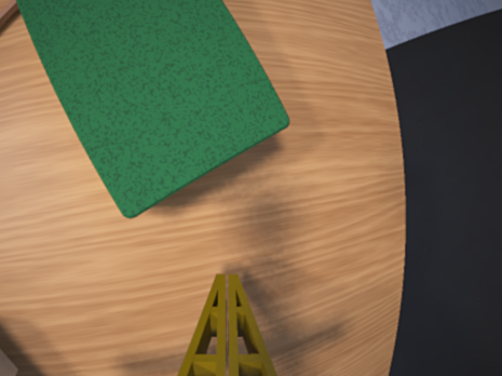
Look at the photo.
Question: the move, not forward, that aims the claw at the sponge at (147, 68) (inches)? Digits only. Use signs: + is right and down.
Answer: -1.0, -3.4

Question: the move, not forward, that aims the claw at the spot at (175, 235) (inches)? Digits only. Count right and down as positive.
Answer: -0.9, -0.5

Question: the move, not forward, that aims the claw at the spot at (348, 61) (inches)? Digits only. Use signs: + is right and down.
Answer: +3.1, -3.7

Question: how far do I still have to push forward to be even with the sponge at (147, 68)
(Unit: inches) Digits only.
Answer: 0.2

Question: What's the forward offset of the spot at (348, 61) from the fingertips along the tool axis (inches)? Digits only.
Answer: 3.8

